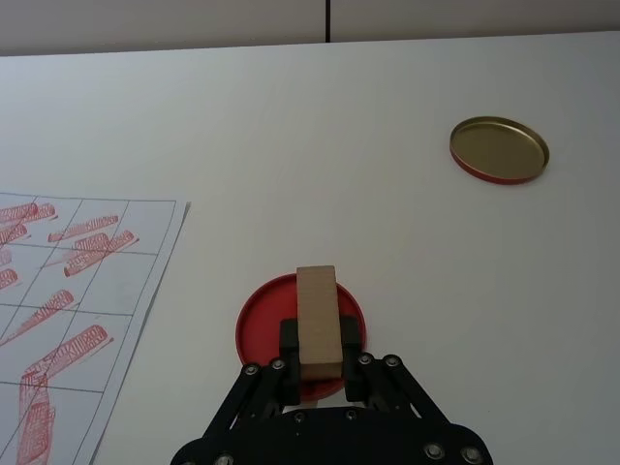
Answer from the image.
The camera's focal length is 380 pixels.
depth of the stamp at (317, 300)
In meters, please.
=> About 0.17 meters.
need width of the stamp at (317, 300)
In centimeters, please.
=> About 2 centimeters.
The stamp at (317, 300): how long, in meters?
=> About 0.05 meters.
